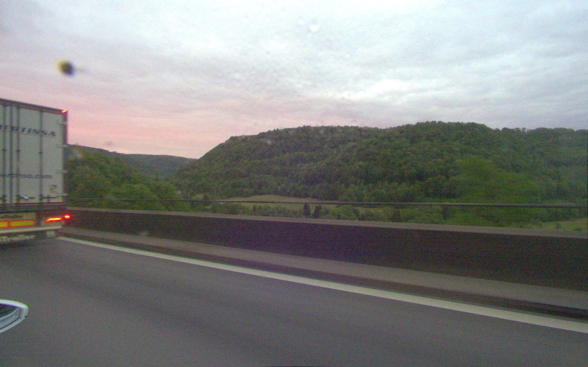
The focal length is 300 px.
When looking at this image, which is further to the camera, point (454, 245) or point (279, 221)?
point (279, 221)

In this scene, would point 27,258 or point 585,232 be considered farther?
point 27,258

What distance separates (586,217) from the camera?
20406 millimetres

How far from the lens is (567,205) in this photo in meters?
4.17

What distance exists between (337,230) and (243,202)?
2605mm

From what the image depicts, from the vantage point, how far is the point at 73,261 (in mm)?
6722

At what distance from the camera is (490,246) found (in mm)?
4537

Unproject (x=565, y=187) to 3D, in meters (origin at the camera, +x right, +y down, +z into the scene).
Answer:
(20.55, -0.16, 22.77)

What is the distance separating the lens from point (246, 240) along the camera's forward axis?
7.09 metres

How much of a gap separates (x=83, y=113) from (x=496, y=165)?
33009mm

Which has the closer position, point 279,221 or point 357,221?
point 357,221

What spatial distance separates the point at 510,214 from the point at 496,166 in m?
4.79

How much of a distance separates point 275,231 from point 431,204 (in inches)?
125

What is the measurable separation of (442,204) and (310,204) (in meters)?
2.51

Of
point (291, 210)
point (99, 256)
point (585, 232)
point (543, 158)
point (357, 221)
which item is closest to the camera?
point (585, 232)

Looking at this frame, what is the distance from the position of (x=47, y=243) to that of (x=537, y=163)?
30.6 meters

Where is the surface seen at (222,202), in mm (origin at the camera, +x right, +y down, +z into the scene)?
(-1837, 321, 7719)

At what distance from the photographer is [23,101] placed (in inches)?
308

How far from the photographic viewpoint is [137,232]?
9544 mm

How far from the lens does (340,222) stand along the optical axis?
6132mm

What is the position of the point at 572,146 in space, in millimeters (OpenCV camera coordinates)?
(20504, -3023, 22195)

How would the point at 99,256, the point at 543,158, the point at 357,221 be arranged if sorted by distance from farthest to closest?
1. the point at 543,158
2. the point at 99,256
3. the point at 357,221

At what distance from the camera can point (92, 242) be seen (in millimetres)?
9173
